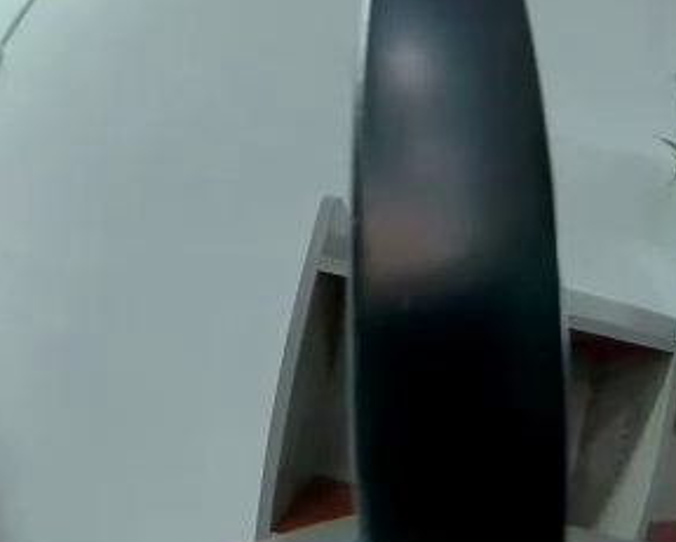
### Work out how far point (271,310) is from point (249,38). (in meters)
0.422 m.

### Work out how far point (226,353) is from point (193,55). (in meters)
0.461 m.

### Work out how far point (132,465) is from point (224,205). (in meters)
0.352 m.

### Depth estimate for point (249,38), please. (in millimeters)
531 mm.

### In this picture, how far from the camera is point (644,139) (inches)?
14.9 in.

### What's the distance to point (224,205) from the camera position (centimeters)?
46.4 cm.

